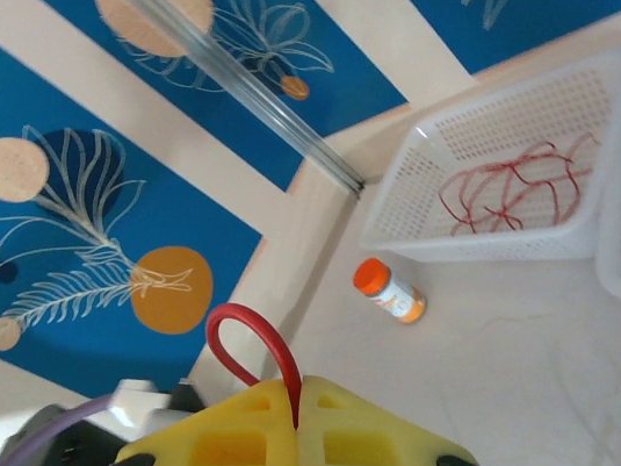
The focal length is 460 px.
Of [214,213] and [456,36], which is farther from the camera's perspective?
[214,213]

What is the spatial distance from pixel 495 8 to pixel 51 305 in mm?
777

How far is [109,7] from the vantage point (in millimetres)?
797

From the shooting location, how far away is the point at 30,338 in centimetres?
69.0

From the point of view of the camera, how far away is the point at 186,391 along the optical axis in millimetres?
203

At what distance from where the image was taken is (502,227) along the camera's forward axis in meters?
0.65

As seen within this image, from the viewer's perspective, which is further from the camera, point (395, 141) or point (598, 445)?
point (395, 141)

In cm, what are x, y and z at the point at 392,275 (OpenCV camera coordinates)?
(11.5, 6.0, 64.4)

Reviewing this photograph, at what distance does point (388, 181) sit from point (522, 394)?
380mm

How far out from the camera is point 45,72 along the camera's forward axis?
0.73m

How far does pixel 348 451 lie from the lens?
0.07 meters

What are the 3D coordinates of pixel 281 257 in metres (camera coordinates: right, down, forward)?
(-0.062, 0.052, 0.966)

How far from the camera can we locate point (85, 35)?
0.77 m

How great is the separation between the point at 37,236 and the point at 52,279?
0.07 meters

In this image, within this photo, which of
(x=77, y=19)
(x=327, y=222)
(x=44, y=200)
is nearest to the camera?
(x=44, y=200)

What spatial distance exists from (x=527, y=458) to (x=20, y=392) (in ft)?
2.30

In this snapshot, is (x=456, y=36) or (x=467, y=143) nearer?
(x=456, y=36)

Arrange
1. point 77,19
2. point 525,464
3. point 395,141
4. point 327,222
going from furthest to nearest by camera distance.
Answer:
point 327,222, point 395,141, point 77,19, point 525,464

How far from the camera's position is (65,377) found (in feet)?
2.34

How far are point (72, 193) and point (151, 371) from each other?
33.6 cm

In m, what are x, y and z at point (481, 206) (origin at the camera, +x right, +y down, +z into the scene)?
(0.257, -0.040, 0.699)

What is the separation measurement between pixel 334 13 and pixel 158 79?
0.35 m

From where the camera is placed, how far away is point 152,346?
79.6 centimetres
